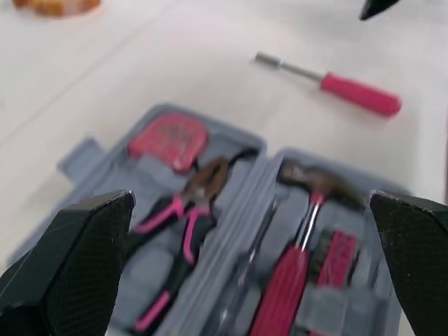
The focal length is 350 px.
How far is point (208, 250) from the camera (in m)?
0.25
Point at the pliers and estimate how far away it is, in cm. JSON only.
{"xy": [190, 204], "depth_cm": 27.5}
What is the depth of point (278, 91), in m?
0.39
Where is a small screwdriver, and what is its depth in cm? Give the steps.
Location: (374, 100)
Endpoints: (256, 55), (399, 109)
Apparent size = sqrt((399 - 256)**2 + (109 - 55)**2) = 153 px
Real size ~ 17.7 cm
Distance from the camera = focal length * real size / apparent size = 350 * 17.7 / 153 = 40.5 cm
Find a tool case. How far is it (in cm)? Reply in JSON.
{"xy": [354, 316], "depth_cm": 23.1}
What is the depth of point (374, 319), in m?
0.23
